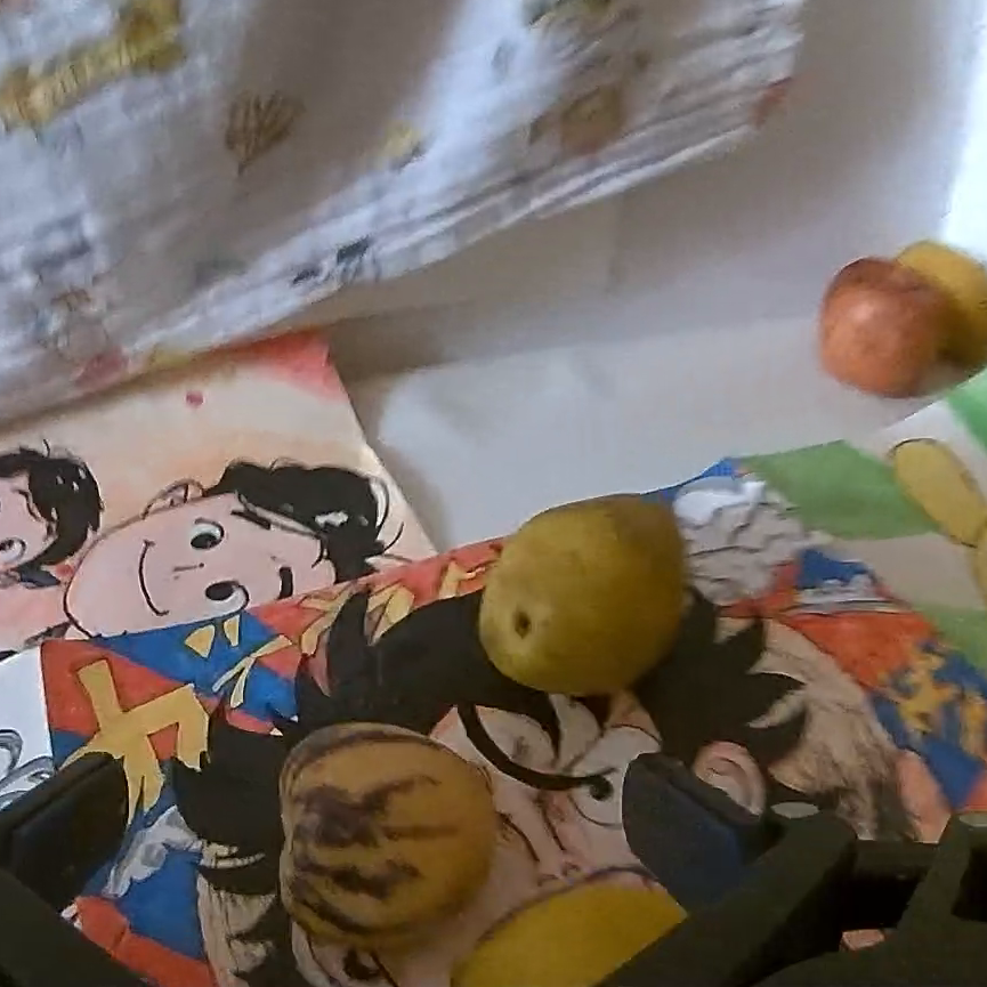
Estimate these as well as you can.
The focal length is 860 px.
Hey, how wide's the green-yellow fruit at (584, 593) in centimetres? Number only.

5.6

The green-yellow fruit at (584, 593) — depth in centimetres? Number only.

21.6

